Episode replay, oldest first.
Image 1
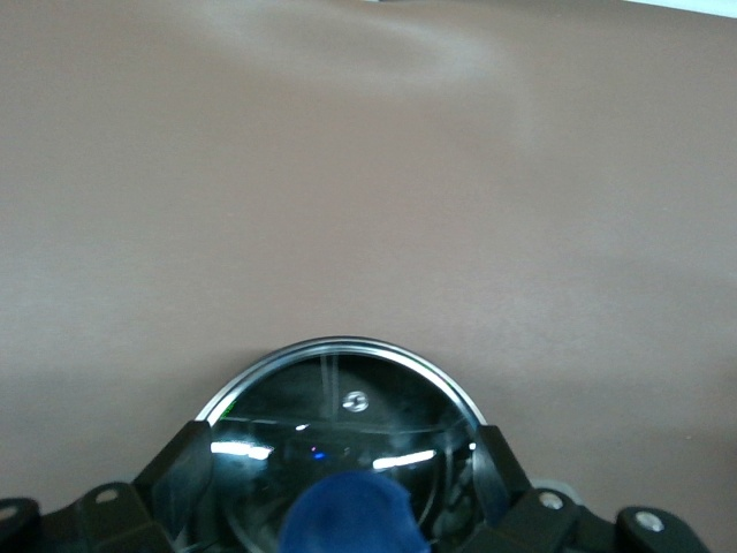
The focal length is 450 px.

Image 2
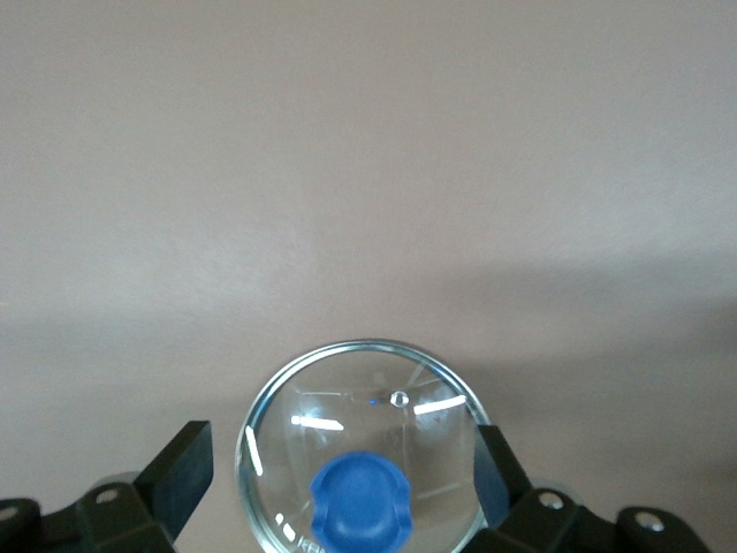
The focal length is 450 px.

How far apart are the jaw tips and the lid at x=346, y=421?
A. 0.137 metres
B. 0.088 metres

A

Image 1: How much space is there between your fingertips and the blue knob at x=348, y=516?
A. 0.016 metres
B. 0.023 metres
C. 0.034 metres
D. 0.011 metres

C

